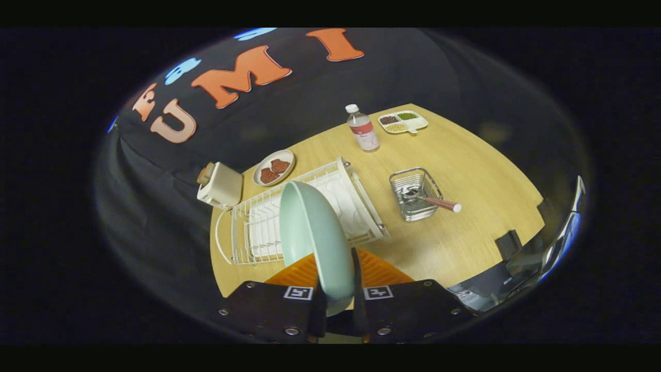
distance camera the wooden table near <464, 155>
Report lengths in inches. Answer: I'd estimate 14.5 in.
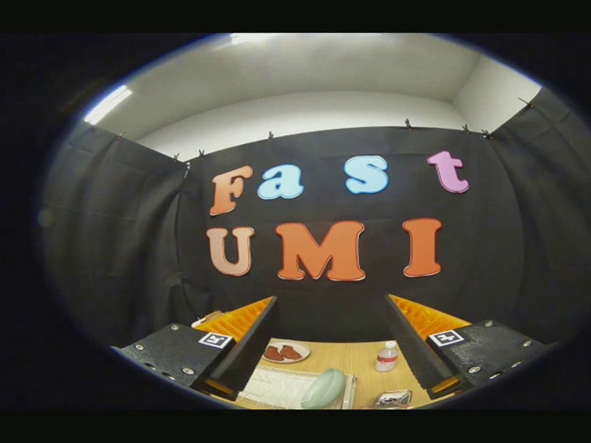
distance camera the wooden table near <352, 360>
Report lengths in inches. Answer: I'd estimate 21.5 in.
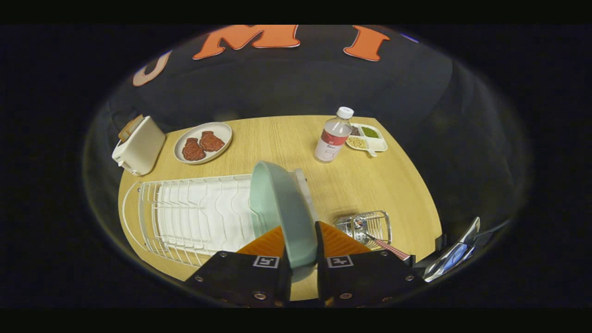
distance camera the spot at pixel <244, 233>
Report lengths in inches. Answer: I'd estimate 11.1 in.
